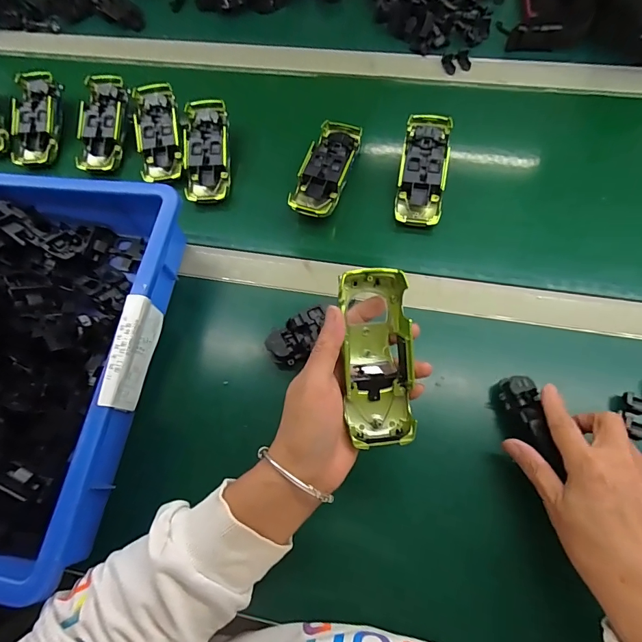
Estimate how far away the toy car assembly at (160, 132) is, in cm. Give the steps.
Opposite edges: (151, 83), (162, 182)
Physical span ≈ 12.9 cm
Span in the image = √((162 − 151)² + (182 − 83)²) = 100 px
Focal length ≈ 400 px
Distance = focal length × physical span ÷ span in the image = 400 × 12.9 ÷ 100 = 51.6 cm
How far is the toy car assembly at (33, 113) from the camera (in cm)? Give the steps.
Opposite edges: (37, 70), (34, 167)
Physical span ≈ 13.3 cm
Span in the image = √((37 − 34)² + (167 − 70)²) = 97 px
Distance = focal length × physical span ÷ span in the image = 400 × 13.3 ÷ 97 = 54.8 cm
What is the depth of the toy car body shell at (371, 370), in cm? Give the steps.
Opposite edges: (372, 268), (383, 445)
Physical span ≈ 14.0 cm
Span in the image = √((383 − 372)² + (445 − 268)²) = 177 px
Distance = focal length × physical span ÷ span in the image = 400 × 14.0 ÷ 177 = 31.6 cm
